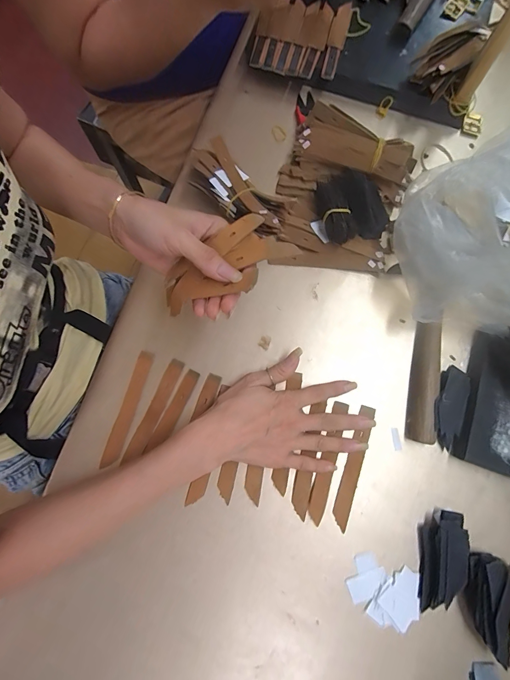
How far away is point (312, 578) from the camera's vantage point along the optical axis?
323 millimetres

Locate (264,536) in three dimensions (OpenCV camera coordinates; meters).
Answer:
(0.010, 0.199, 0.331)

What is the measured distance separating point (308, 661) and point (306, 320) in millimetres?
331

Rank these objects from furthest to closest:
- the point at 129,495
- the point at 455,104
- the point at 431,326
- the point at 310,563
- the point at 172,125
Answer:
the point at 172,125, the point at 455,104, the point at 431,326, the point at 310,563, the point at 129,495

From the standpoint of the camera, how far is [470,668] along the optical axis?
30.8cm

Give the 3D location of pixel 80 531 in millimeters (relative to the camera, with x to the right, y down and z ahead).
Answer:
(-153, 167, 285)

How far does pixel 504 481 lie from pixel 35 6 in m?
0.742

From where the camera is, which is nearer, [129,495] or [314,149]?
[129,495]

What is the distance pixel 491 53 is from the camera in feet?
1.171

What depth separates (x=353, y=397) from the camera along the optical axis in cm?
35.8

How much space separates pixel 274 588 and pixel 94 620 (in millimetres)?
173

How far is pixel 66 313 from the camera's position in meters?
0.391

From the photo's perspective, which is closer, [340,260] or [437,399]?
[437,399]

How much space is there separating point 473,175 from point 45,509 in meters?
0.529

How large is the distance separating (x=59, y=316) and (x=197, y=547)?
297 mm

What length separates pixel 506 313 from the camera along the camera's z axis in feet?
1.091

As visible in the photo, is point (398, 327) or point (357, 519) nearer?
point (357, 519)

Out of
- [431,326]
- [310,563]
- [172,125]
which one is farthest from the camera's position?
[172,125]

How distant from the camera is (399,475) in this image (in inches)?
13.59

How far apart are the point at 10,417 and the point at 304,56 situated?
56.2 centimetres

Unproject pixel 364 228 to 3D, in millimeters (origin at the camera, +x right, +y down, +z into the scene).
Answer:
(129, -132, 385)

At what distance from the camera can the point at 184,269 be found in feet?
0.925

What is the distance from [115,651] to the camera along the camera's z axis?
310 millimetres
